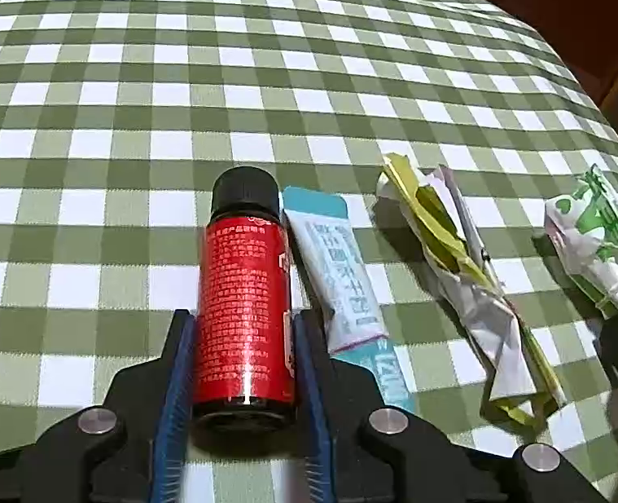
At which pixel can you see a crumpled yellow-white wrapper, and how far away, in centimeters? (466, 289), 14.5 cm
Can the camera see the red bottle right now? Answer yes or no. yes
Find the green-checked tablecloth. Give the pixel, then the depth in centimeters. (2, 166), 14.4 cm
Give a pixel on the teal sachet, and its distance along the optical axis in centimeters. (348, 289), 13.4 cm
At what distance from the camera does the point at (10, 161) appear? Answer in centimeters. ~14.6 cm
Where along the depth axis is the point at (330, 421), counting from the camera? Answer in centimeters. ~8.4 cm
